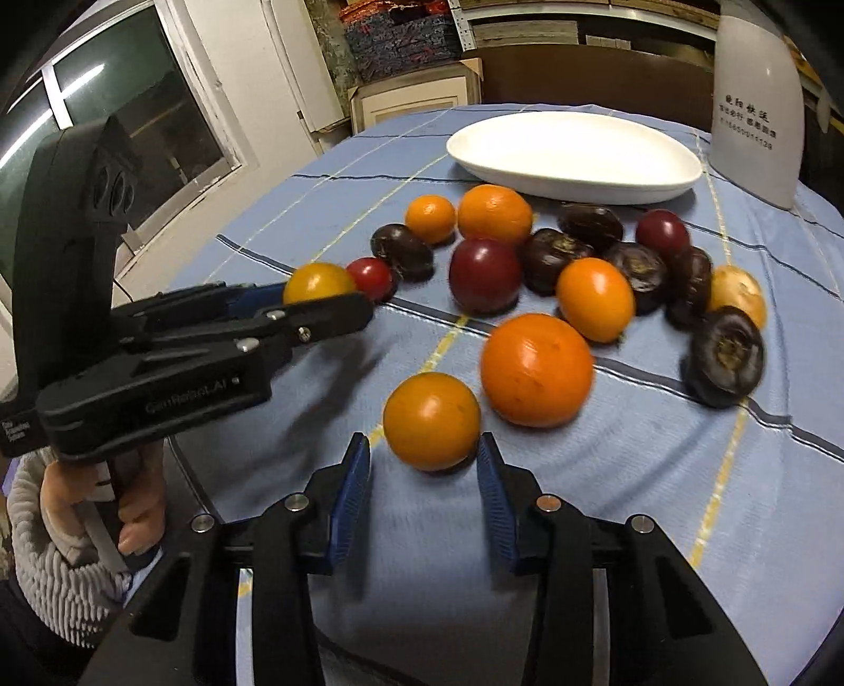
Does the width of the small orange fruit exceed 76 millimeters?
No.
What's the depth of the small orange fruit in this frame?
Approximately 107 millimeters.
